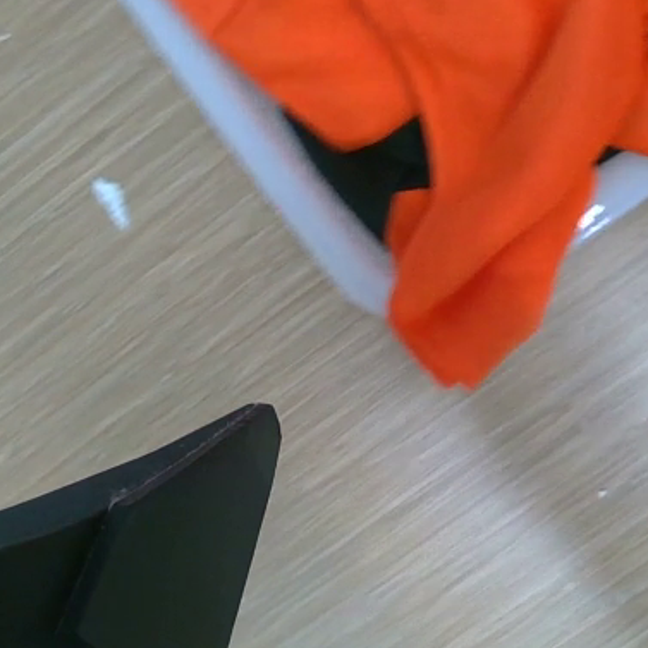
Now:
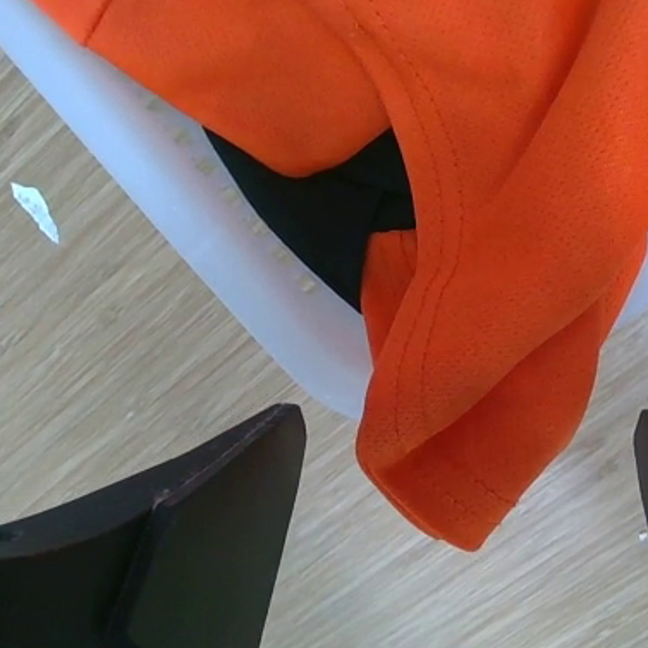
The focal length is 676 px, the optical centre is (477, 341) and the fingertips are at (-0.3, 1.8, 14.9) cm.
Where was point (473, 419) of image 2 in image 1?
[470, 290]
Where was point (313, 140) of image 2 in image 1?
[362, 121]
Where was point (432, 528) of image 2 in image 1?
[442, 368]
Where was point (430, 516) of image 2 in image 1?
[440, 358]
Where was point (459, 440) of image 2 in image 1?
[459, 306]
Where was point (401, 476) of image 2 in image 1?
[419, 330]
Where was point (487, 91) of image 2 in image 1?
[485, 81]
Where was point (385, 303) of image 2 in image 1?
[409, 237]
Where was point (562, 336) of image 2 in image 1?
[536, 227]
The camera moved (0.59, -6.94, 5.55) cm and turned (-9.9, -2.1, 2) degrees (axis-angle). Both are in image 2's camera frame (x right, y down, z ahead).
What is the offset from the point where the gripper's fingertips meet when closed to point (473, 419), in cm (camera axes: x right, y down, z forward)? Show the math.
In image 1: (470, 290)
Lens distortion: small
Without the rotation = (470, 290) rotated by (9.9, 2.1, -2) degrees = (491, 170)
Disparity in y = 170 - 419 = -249 px
Pixels from centre = 170 - 341 = -171 px
Depth = (focal length · move down - pixels from centre · move ahead) / disparity = (676 · (-6.94) - (-171) · 5.55) / (-249) = (-4691.44 - (-949.05)) / (-249) = -3742.39 / (-249) = 15.0 cm
Right of the camera = (x - centre x) · depth / focal length = (473 - 477) · 15.0 / 676 = -0.1 cm
Down from the camera = (y - centre y) · depth / focal length = (419 - 341) · 15.0 / 676 = 1.7 cm
From the fingertips = (right, down, depth) - fingertips = (-0.1, 1.7, 15.0) - (-0.3, 1.8, 14.9) = (0.2, -0.1, 0.1) cm
Between the fingers? yes
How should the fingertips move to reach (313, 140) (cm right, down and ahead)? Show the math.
In image 1: (362, 121)
Lens distortion: small
Without the rotation = (362, 121) rotated by (9.9, 2.1, -2) degrees = (369, -11)
Disparity in y = -11 - 140 = -151 px
Pixels from centre = -11 - 341 = -352 px
Depth = (focal length · move down - pixels from centre · move ahead) / disparity = (676 · (-6.94) - (-352) · 5.55) / (-151) = (-4691.44 - (-1953.6)) / (-151) = -2737.84 / (-151) = 18.1 cm
Right of the camera = (x - centre x) · depth / focal length = (313 - 477) · 18.1 / 676 = -4.4 cm
Down from the camera = (y - centre y) · depth / focal length = (140 - 341) · 18.1 / 676 = -5.4 cm
From the fingertips = (right, down, depth) - fingertips = (-4.4, -5.4, 18.1) - (-0.3, 1.8, 14.9) = (-4.1, -7.2, 3.2) cm
Between the fingers? no
